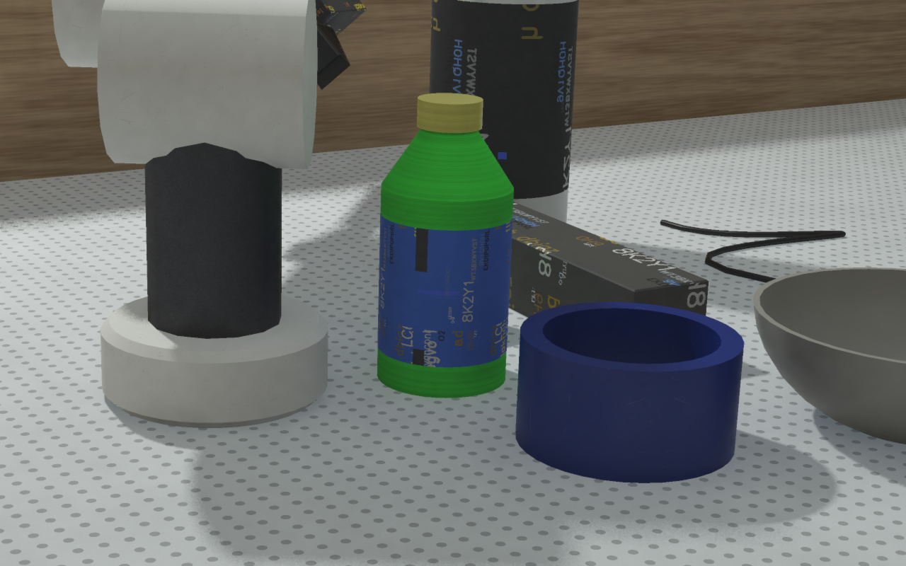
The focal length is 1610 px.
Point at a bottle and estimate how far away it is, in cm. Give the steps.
Pixel: (444, 257)
Endpoints: (441, 398), (449, 93)
Apparent span = √((449 − 441)² + (398 − 93)²) = 305 px
True span ≈ 13.9 cm
Depth = focal length × true span ÷ apparent span = 1610 × 13.9 ÷ 305 = 73.4 cm
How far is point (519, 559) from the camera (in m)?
0.583
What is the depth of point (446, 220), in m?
0.718
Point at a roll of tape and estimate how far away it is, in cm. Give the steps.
Pixel: (628, 400)
Endpoints: (517, 385), (738, 399)
Apparent span = √((738 − 517)² + (399 − 385)²) = 221 px
True span ≈ 9.2 cm
Depth = focal length × true span ÷ apparent span = 1610 × 9.2 ÷ 221 = 67.0 cm
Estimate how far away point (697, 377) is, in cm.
64.7
